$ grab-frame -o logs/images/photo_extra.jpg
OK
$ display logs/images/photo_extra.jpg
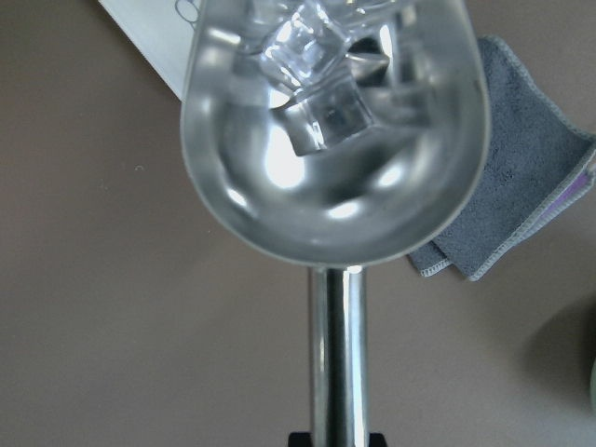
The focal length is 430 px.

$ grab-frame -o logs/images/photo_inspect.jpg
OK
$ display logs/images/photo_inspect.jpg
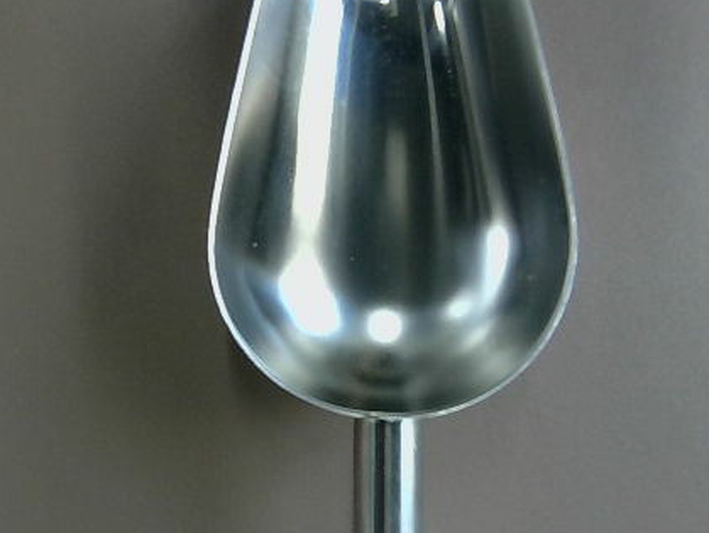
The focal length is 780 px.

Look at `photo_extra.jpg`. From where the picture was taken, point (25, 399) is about 31 cm away.
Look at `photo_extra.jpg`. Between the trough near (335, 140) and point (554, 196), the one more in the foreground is the trough near (335, 140).
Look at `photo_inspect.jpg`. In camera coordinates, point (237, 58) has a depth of 24 cm.
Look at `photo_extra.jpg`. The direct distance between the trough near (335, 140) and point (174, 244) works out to 20 cm.
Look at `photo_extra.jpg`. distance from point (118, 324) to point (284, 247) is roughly 23 cm
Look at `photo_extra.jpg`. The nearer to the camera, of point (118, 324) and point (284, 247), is point (284, 247).
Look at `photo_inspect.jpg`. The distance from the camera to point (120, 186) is 24 cm.
